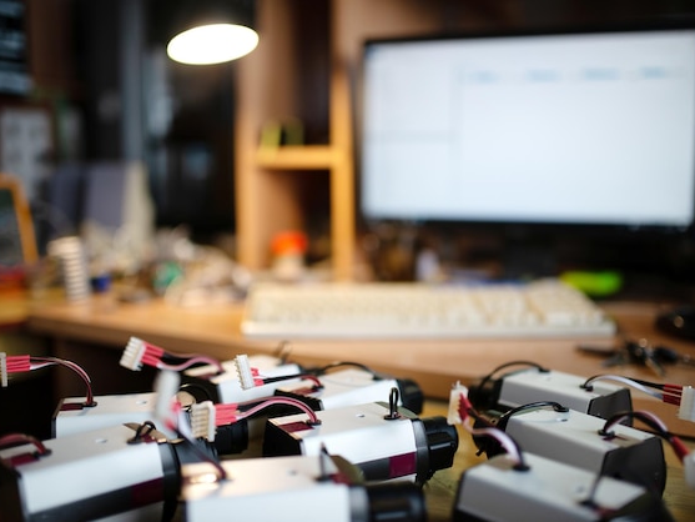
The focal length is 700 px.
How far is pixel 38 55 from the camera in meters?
1.83

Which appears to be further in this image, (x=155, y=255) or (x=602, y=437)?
(x=155, y=255)

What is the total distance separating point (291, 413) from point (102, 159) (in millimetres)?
1615

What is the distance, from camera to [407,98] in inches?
51.4

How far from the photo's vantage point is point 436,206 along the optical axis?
1.32m

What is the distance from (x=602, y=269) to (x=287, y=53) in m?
0.85

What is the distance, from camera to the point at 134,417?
1.93 ft

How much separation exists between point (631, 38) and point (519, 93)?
200 mm

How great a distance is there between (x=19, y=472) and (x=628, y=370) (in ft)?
2.19

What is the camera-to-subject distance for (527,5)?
5.34 ft

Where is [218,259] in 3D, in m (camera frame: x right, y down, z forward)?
(-0.27, 0.00, 1.51)

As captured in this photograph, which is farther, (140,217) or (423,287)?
(140,217)

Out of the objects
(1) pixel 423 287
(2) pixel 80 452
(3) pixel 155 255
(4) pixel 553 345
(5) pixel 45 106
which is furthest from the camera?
(5) pixel 45 106

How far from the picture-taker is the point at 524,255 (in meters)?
1.34

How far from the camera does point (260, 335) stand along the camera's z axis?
3.24 ft

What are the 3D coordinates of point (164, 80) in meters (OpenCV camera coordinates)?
(-0.52, -0.51, 2.01)

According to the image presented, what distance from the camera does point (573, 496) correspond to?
44cm

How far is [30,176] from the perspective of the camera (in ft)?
5.87

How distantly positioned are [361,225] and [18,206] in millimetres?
739

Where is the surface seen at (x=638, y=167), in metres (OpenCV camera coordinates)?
(0.49, -0.16, 1.18)

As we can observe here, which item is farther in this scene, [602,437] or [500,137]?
[500,137]

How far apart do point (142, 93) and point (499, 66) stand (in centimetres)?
116

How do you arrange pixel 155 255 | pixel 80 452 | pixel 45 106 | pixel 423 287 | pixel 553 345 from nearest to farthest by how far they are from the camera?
pixel 80 452 → pixel 553 345 → pixel 423 287 → pixel 155 255 → pixel 45 106
